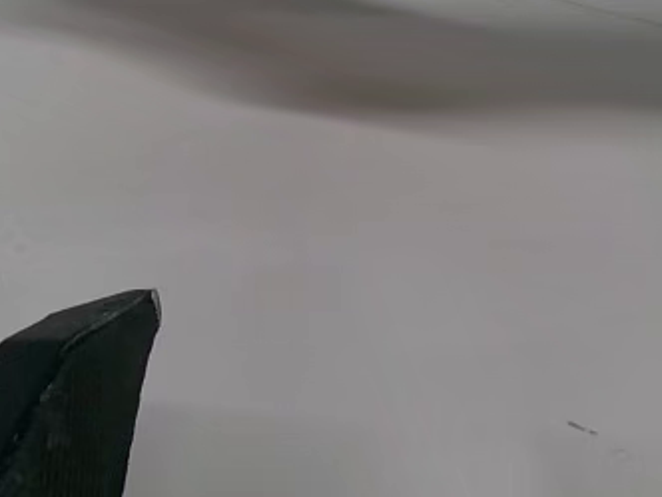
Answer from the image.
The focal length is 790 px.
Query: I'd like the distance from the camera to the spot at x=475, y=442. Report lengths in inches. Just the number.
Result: 6.0
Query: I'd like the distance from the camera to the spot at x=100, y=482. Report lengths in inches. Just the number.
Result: 3.2
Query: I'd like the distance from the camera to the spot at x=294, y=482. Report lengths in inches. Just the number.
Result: 5.5
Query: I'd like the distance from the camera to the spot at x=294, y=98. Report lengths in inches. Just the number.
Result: 9.2
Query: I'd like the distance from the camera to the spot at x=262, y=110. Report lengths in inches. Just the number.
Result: 8.9
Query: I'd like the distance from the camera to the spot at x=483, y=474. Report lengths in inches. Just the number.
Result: 5.8
